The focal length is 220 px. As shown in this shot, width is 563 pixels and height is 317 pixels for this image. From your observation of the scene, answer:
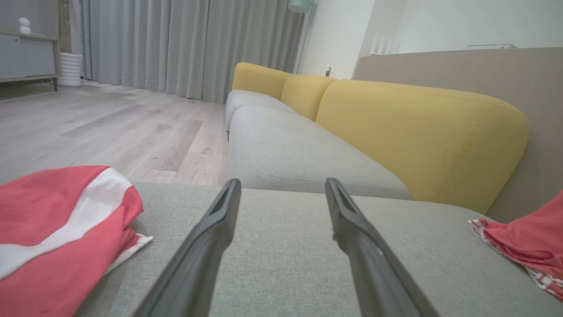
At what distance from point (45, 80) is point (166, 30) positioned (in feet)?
4.960

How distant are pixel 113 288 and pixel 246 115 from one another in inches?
42.07

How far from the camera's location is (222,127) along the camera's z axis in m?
2.088

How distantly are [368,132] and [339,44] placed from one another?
4.755 ft

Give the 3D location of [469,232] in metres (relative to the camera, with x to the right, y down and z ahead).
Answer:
(0.358, 0.124, 0.396)

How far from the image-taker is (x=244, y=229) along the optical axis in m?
0.267

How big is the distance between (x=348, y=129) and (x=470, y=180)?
0.629m

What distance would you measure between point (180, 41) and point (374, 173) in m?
3.311

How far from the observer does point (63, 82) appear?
217.6cm

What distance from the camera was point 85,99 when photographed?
6.438ft

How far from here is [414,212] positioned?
0.435 m

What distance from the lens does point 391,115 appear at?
0.892 meters

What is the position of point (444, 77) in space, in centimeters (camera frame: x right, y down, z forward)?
(78.2, -43.4, 100.6)

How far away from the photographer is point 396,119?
2.824 ft

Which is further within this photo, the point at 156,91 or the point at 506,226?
the point at 156,91

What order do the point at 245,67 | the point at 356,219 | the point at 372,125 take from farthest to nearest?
the point at 245,67, the point at 372,125, the point at 356,219

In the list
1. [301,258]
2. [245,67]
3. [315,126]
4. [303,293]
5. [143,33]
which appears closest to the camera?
[303,293]

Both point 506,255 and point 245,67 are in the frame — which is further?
point 245,67

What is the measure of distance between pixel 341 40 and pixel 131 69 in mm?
2839

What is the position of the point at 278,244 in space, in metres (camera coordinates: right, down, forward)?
(-0.004, 0.090, 0.253)

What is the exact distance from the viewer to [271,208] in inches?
12.95

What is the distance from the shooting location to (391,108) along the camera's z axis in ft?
2.949

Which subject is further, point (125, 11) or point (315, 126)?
point (125, 11)
